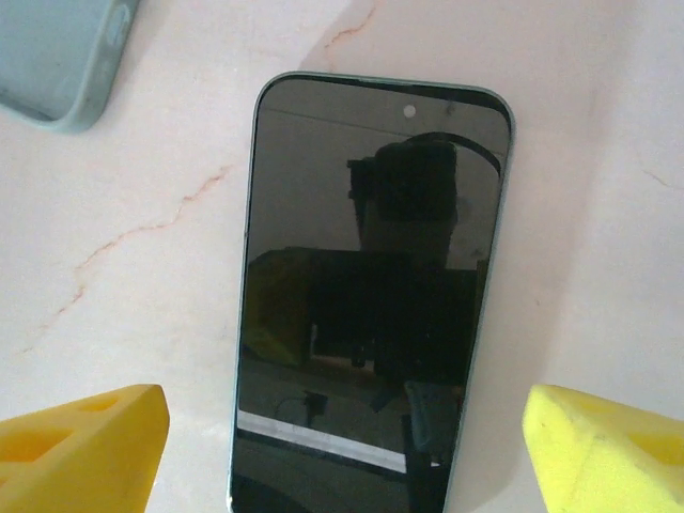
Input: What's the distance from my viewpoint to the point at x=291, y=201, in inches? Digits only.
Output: 4.8
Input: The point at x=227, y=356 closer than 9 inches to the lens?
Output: yes
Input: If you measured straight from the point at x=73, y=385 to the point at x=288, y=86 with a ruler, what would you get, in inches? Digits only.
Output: 5.0
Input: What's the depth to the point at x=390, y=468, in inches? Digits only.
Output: 5.2
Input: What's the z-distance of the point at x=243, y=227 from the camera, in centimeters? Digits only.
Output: 13.3
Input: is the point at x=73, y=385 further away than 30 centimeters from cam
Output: no
